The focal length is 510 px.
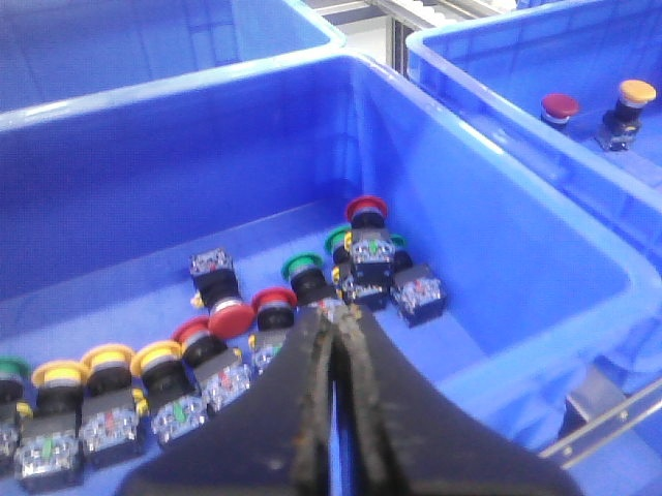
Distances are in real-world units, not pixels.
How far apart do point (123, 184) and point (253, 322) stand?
15.8 centimetres

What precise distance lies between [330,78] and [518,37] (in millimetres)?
218

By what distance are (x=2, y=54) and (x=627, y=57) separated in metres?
0.756

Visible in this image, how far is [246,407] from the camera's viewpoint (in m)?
0.078

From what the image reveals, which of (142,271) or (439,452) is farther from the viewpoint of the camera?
(142,271)

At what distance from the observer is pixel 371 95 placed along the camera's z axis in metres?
0.440

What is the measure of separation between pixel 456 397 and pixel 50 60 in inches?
24.95

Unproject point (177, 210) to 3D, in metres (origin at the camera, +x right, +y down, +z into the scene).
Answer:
(-0.141, -0.014, 0.464)

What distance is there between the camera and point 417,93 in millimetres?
391

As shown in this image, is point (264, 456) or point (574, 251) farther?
point (574, 251)

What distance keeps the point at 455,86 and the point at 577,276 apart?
192 mm

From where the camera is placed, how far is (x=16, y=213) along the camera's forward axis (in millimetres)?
393

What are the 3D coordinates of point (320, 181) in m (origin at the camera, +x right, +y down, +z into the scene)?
(-0.012, -0.046, 0.528)

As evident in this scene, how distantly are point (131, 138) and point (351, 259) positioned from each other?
0.198m

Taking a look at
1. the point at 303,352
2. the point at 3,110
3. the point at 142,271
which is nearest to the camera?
the point at 303,352

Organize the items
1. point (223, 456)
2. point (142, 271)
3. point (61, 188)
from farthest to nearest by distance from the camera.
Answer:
1. point (142, 271)
2. point (61, 188)
3. point (223, 456)

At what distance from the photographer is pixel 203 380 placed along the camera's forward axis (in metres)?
0.359

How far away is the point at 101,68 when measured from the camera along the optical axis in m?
0.656

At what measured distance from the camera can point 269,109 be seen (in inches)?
17.52

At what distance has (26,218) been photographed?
1.310 feet

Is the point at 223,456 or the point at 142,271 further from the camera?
the point at 142,271

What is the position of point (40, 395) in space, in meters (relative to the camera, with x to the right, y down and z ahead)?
(-0.198, 0.116, 0.349)

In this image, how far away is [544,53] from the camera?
0.563 metres
